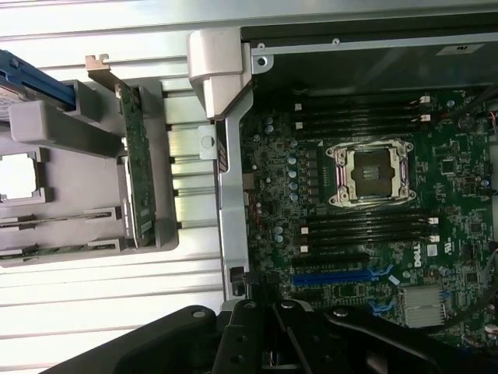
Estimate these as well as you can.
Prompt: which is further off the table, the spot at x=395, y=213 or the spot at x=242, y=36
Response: Of the spot at x=395, y=213 and the spot at x=242, y=36, the spot at x=242, y=36 is higher.

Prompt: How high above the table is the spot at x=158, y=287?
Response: Measured up from the table, the spot at x=158, y=287 is at 0.0 cm.

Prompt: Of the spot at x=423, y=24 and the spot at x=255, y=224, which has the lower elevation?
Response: Of the spot at x=423, y=24 and the spot at x=255, y=224, the spot at x=255, y=224 is lower.

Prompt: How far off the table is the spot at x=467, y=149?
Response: Measured up from the table, the spot at x=467, y=149 is at 1.5 cm.

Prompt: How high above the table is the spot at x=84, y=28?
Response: Measured up from the table, the spot at x=84, y=28 is at 0.0 cm.

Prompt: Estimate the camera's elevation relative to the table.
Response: The camera is 37.0 cm above the table.

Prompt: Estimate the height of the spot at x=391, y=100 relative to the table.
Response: The spot at x=391, y=100 is 1.9 cm above the table.

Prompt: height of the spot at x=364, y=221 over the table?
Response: Relative to the table, the height of the spot at x=364, y=221 is 1.7 cm.

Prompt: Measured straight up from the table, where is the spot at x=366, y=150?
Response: Relative to the table, the height of the spot at x=366, y=150 is 1.9 cm.

